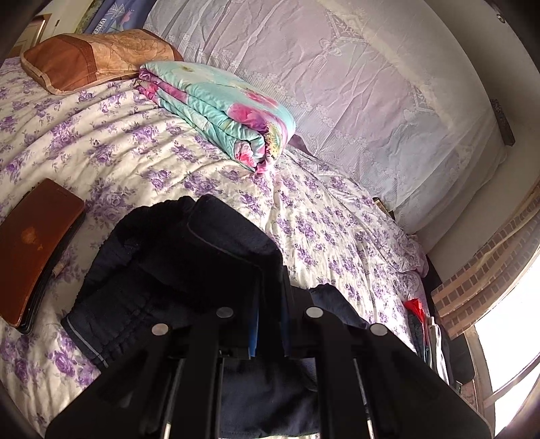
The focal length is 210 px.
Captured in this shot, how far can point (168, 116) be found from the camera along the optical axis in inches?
15.04

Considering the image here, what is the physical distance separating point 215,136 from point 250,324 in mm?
446

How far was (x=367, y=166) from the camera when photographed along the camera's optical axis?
2.650ft

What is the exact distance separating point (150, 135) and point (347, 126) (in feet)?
2.45

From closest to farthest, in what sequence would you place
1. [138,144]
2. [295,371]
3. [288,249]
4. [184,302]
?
[184,302] < [295,371] < [138,144] < [288,249]

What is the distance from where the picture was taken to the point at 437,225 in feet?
2.96

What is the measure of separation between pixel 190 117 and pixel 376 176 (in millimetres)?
767

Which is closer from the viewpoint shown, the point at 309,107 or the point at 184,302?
the point at 184,302

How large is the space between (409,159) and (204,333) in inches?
39.06

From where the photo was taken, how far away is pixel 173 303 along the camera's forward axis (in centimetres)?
14.6

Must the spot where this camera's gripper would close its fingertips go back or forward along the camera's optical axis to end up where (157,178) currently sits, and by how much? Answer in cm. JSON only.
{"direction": "forward", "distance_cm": 13.9}

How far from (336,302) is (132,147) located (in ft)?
1.30

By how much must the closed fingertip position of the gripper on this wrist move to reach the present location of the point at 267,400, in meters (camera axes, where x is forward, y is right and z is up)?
(0.028, -0.001, -0.153)

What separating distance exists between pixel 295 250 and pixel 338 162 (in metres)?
0.59

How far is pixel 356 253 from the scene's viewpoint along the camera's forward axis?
0.63 m

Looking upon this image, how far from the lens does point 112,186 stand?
206 mm

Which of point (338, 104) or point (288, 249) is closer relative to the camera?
point (288, 249)

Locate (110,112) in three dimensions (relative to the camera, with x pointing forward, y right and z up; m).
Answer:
(0.263, -0.296, 0.204)

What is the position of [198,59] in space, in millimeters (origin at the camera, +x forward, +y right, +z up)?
(641, -295, 684)

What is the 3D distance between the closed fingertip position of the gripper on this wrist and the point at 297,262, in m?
0.26

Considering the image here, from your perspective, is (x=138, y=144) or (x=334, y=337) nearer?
(x=334, y=337)

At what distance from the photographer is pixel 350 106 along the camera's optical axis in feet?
2.33

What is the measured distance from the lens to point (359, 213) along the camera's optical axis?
2.574 feet

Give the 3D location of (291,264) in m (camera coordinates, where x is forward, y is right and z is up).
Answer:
(0.369, 0.041, -0.077)

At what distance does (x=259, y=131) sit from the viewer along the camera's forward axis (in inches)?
17.22

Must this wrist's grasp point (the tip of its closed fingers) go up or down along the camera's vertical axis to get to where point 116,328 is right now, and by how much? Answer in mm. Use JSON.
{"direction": "down", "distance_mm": 46}

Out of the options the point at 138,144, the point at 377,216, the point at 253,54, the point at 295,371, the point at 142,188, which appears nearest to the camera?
the point at 295,371
